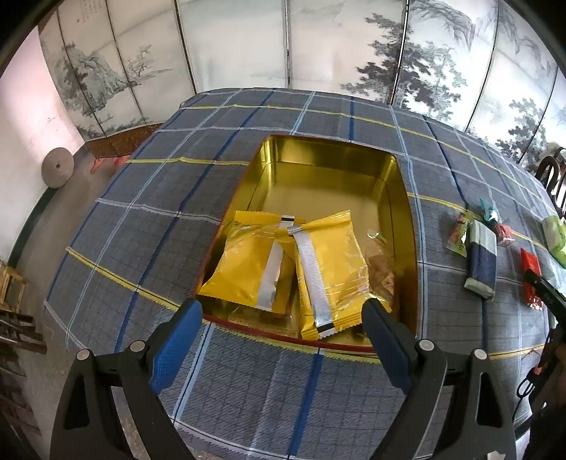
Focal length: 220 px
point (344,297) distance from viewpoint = 15.0 centimetres
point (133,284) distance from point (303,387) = 21.3 centimetres
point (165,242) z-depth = 23.9 centimetres
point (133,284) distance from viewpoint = 21.0 centimetres
